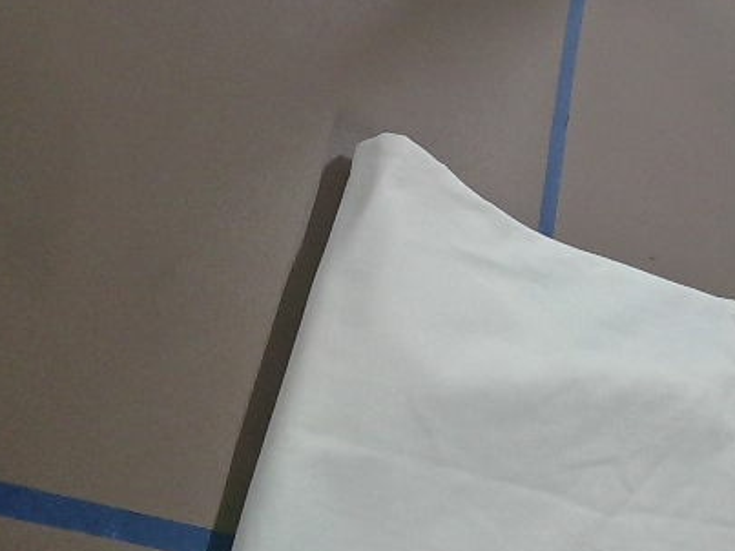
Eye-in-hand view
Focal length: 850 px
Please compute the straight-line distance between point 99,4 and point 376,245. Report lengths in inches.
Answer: 5.8 in
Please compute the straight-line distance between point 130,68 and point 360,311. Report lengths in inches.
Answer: 5.3 in
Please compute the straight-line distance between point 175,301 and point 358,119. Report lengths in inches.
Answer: 4.7 in
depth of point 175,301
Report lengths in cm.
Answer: 32.0 cm
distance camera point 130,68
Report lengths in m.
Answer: 0.330 m
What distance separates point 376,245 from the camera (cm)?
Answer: 36.7 cm
